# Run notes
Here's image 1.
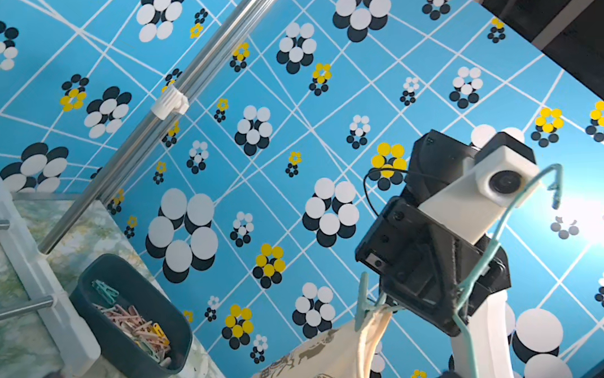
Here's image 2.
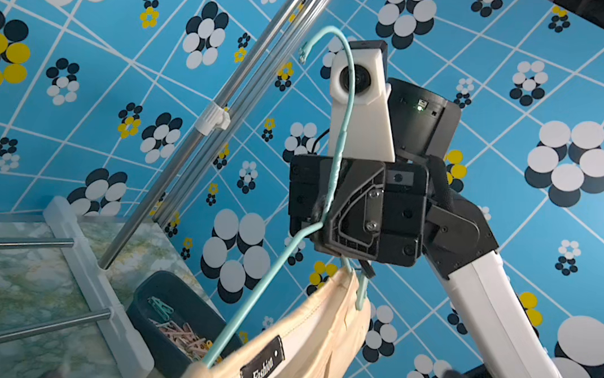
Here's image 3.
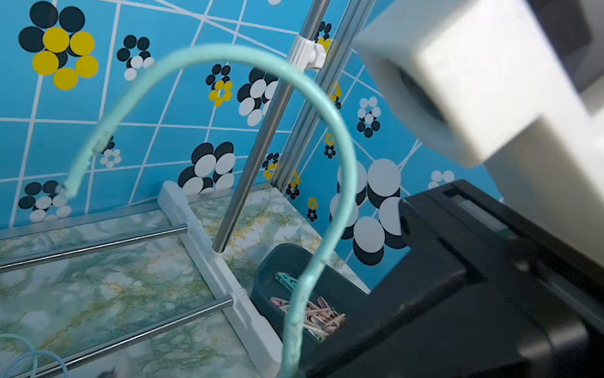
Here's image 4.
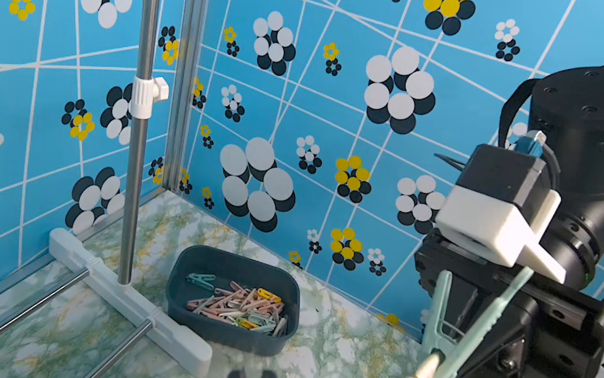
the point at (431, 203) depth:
798 mm.
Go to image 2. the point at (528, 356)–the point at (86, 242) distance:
709 mm.
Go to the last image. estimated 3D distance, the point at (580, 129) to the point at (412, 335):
780 mm.
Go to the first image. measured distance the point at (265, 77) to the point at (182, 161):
299 mm.
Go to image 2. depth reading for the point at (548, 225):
775 mm.
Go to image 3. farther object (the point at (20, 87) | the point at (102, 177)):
The point at (102, 177).
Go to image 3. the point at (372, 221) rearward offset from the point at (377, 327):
790 mm.
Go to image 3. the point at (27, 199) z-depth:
564 mm.
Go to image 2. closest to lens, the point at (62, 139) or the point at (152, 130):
The point at (62, 139).
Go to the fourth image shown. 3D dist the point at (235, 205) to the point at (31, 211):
480 mm.
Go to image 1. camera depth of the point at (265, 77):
935 mm.
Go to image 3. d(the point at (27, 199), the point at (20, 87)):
192 mm.
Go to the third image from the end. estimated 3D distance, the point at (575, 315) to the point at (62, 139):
980 mm.
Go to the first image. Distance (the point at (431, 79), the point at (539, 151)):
241 mm.
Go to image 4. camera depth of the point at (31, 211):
643 mm.
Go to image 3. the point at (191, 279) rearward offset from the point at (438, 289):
526 mm.
